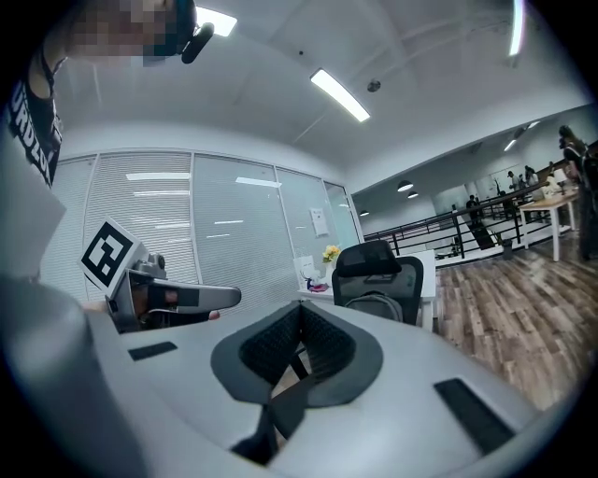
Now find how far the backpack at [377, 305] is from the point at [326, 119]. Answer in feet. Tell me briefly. The Euclidean distance from the point at [326, 119] to the backpack at [377, 305] measures 11.0 feet.
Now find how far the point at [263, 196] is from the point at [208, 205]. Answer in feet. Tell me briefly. The Euclidean distance from the point at [208, 205] to the point at [263, 196] measures 2.4 feet.
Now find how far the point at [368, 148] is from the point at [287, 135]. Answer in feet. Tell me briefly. The Euclidean distance from the point at [287, 135] to the point at [368, 148] measures 6.9 feet.
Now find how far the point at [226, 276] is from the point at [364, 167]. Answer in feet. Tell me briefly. The Euclidean distance from the point at [364, 167] to the point at [226, 276] measures 12.7 feet.
